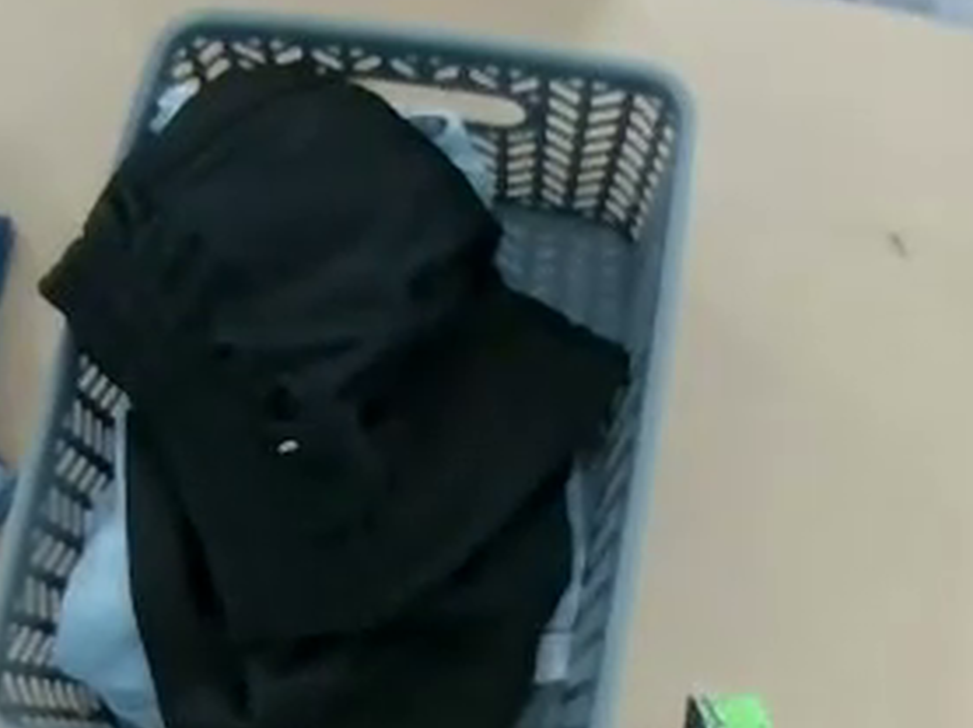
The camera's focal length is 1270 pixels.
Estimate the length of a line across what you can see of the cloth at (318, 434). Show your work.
True size: about 18.0 cm
Edge pixels: (111, 377), (563, 503)
Apparent size = sqrt((563 - 111)^2 + (503 - 377)^2) = 469 px
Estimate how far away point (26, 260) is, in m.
0.62
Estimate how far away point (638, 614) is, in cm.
54.4
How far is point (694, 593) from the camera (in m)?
0.55
